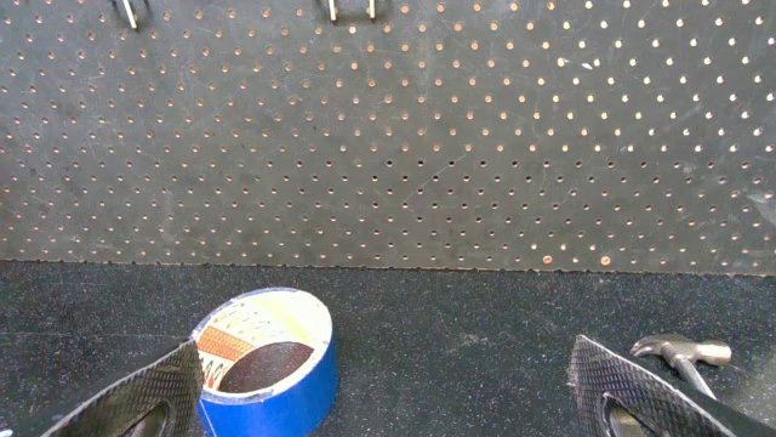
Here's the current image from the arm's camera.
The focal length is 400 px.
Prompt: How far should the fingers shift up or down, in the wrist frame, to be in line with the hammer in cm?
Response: down 12.7

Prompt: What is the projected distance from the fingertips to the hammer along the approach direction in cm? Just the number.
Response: 12.2

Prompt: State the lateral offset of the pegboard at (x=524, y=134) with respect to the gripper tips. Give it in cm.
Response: right 10.3

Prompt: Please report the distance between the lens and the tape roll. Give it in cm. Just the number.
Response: 29.5

